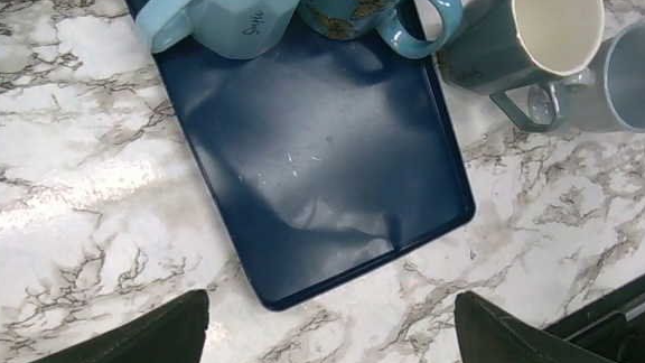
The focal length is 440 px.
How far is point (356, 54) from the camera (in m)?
0.36
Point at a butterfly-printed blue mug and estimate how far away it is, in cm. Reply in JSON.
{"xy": [344, 5], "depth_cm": 29.4}
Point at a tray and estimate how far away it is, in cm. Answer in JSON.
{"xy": [321, 139], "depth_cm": 36.0}
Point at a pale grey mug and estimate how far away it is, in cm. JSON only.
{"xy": [623, 90], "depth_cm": 39.7}
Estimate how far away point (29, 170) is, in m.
0.29
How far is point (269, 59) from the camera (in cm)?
34.0
